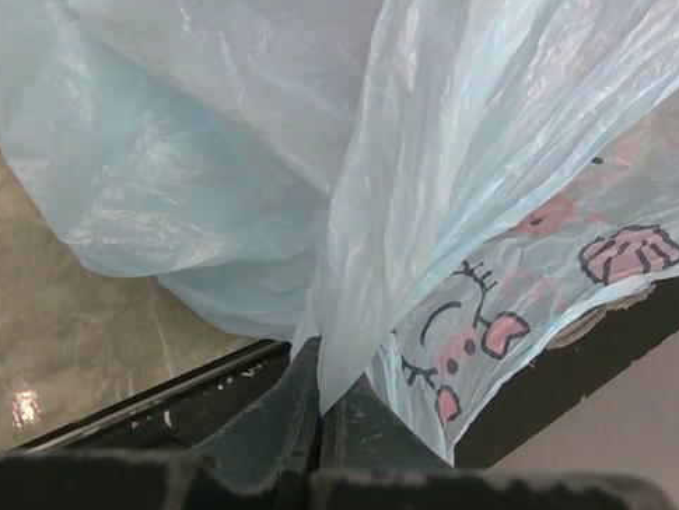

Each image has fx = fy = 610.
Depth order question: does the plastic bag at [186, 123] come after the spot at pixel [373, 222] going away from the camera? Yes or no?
yes

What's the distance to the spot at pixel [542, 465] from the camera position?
14.7 in

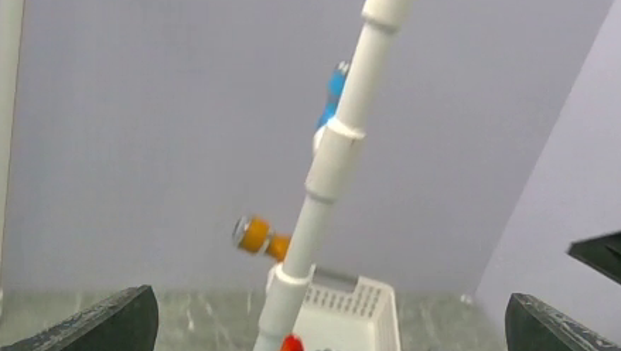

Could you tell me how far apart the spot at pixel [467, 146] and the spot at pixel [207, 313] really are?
21.8 in

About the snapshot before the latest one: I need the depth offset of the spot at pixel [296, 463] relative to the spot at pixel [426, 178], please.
-1.0 in

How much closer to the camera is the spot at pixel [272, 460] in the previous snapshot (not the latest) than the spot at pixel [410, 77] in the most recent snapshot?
37.1 in

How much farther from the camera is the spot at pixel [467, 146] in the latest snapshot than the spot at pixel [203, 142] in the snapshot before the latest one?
36.3 in

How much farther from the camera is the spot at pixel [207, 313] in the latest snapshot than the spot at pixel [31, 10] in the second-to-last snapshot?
31.8 in

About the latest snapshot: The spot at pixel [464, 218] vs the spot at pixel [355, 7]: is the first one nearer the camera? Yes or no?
no

